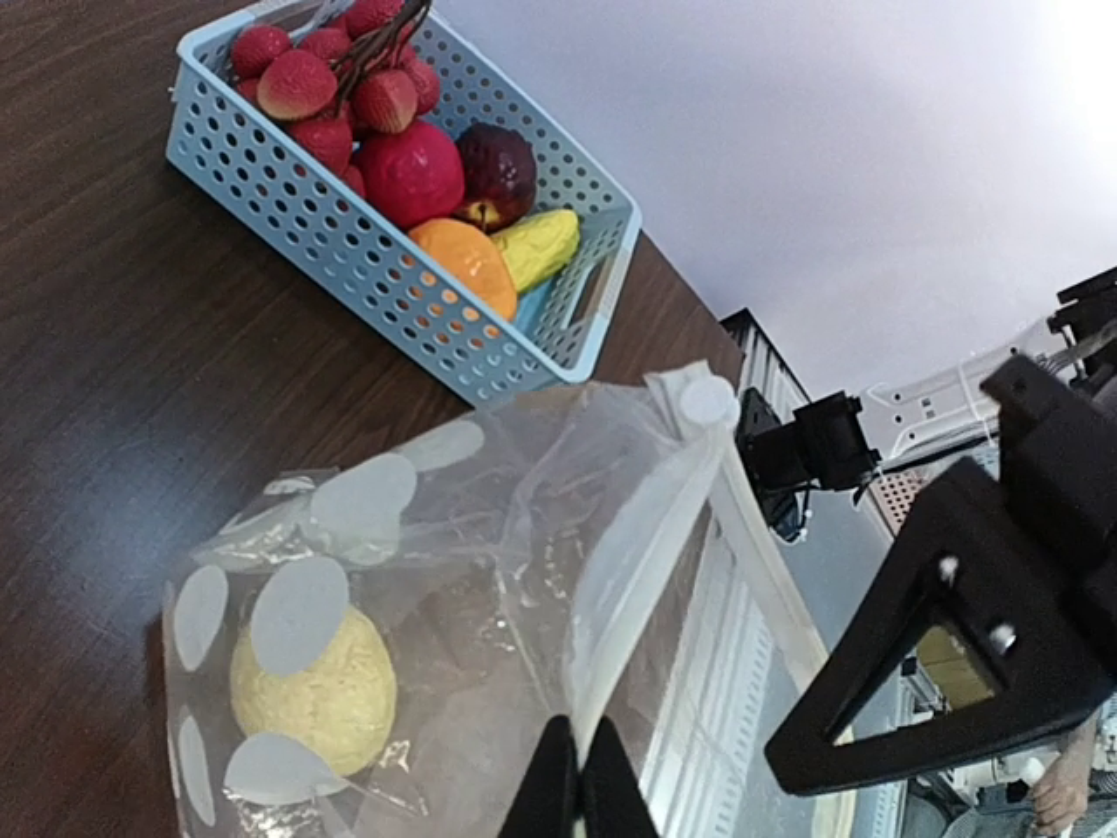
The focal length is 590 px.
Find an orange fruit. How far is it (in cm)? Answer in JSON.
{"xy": [456, 245], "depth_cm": 32.5}
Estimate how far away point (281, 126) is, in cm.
24.3
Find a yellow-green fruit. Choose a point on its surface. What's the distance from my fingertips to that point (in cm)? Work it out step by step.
Where the fingertips would meet: pixel (579, 740), depth ≈ 9.3 cm
Yellow-green fruit: pixel (536, 245), depth ≈ 39.8 cm
Forward = object depth − fingertip depth = 39.8 − 9.3 = 30.5 cm
Right of the fingertips ≈ -2.7 cm
Down from the fingertips ≈ -18.7 cm
Straight-line distance = √(forward² + right² + down²) = √(30.5² + (-2.7)² + (-18.7)²) = 35.9 cm
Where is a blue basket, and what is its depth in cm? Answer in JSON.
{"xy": [227, 147], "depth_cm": 24.7}
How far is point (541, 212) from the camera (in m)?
0.461
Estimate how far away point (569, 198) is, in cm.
44.9
